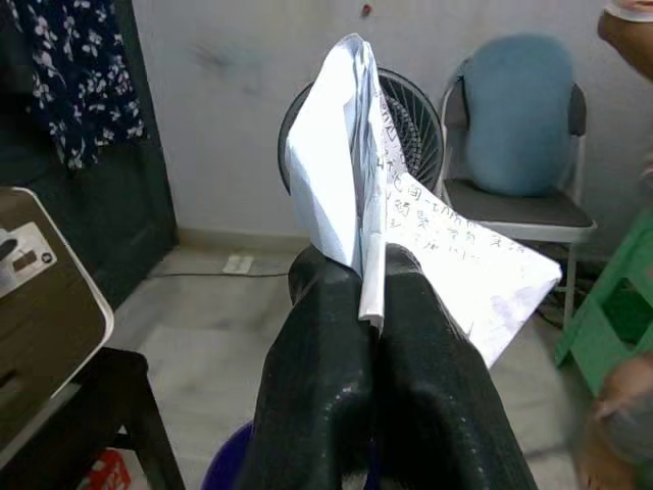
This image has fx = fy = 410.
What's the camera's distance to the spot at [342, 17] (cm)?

Approximately 122.3 cm.

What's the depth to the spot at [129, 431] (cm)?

Roughly 65.6 cm from the viewpoint.

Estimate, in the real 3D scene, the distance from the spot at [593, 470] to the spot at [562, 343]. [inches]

~12.6 in

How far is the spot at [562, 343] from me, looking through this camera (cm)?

108.7 cm or so.

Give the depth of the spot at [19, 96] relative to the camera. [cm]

85.5 cm.

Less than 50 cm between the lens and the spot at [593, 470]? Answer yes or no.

no

